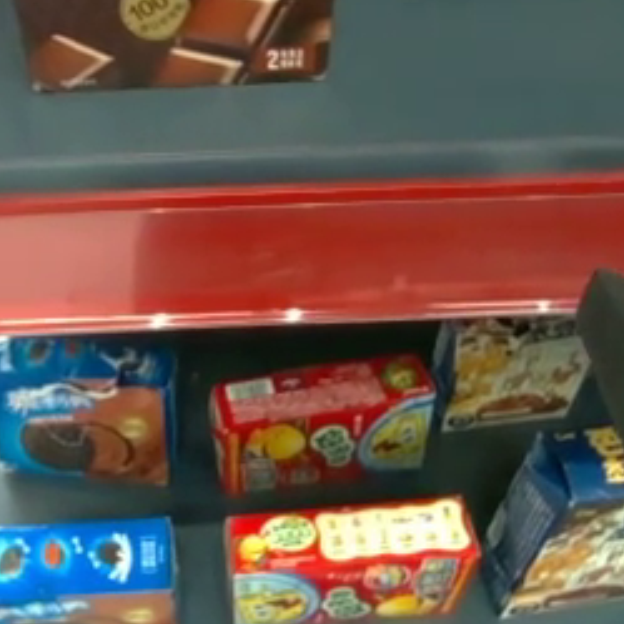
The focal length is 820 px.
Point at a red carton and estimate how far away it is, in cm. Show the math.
Location: (337, 565)
Endpoints: (232, 574), (479, 552)
Apparent size = √((479 − 232)² + (574 − 552)²) = 248 px
Real size ≈ 14.9 cm
Depth = focal length × real size / apparent size = 820 × 14.9 / 248 = 49.3 cm
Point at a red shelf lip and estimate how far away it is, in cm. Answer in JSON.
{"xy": [204, 256], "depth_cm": 22.6}
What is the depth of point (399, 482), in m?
0.602
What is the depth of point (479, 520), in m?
0.583
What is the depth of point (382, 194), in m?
0.219
